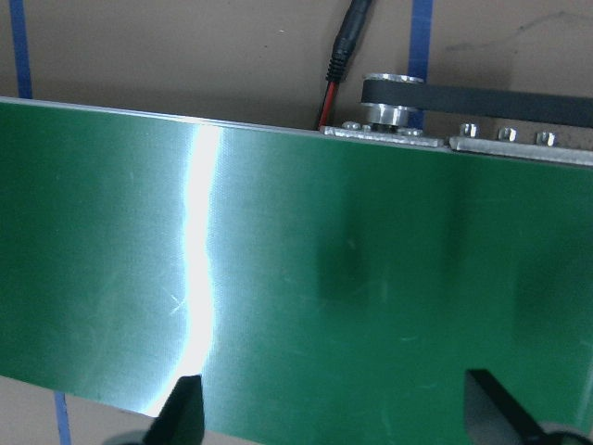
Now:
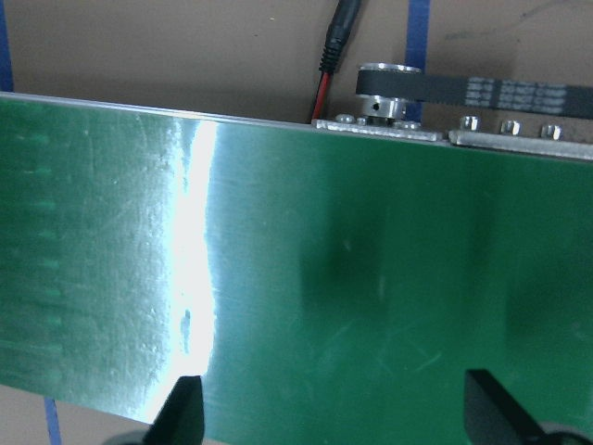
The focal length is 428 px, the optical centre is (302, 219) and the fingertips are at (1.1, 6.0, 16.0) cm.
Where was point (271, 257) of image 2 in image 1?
[278, 255]
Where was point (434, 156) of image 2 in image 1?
[435, 161]
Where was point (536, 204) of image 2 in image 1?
[532, 206]
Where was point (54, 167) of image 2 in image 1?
[69, 169]
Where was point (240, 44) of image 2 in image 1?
[249, 54]
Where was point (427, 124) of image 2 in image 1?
[429, 131]
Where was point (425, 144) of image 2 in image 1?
[427, 149]
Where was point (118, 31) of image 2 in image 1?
[132, 43]
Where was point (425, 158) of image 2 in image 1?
[427, 163]
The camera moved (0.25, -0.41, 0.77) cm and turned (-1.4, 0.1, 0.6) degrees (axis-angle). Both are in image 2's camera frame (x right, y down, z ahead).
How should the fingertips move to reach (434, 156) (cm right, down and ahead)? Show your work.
Same point in image 1: (435, 161)
Lens distortion: small
Corrected for the turn = (435, 161) rotated by (1.4, -0.1, -0.6) degrees = (434, 149)
Disparity in y = 149 − 156 = -7 px, too small to triangulate
Depth ≈ 15.7 cm
Right of the camera = (x − centre x) × depth ÷ focal length = (434 − 302) × 15.7 ÷ 428 = 4.8 cm
Down from the camera = (y − centre y) × depth ÷ focal length = (156 − 219) × 15.7 ÷ 428 = -2.3 cm
Offset = (right, down, depth) − fingertips = (4.8, -2.3, 15.7) − (1.1, 6.0, 16.0) = (3.7, -8.3, -0.3) cm
Between the fingers? no
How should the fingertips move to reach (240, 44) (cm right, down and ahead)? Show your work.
Same point in image 1: (249, 54)
Lens distortion: small
Corrected for the turn = (249, 54) rotated by (1.4, -0.1, -0.6) degrees = (246, 42)
Disparity in x = 246 − 240 = 6 px, too small to triangulate
Depth ≈ 23.0 cm
Right of the camera = (x − centre x) × depth ÷ focal length = (240 − 302) × 23.0 ÷ 428 = -3.3 cm
Down from the camera = (y − centre y) × depth ÷ focal length = (44 − 219) × 23.0 ÷ 428 = -9.4 cm
Offset = (right, down, depth) − fingertips = (-3.3, -9.4, 23.0) − (1.1, 6.0, 16.0) = (-4.4, -15.4, 7.0) cm
Between the fingers? no
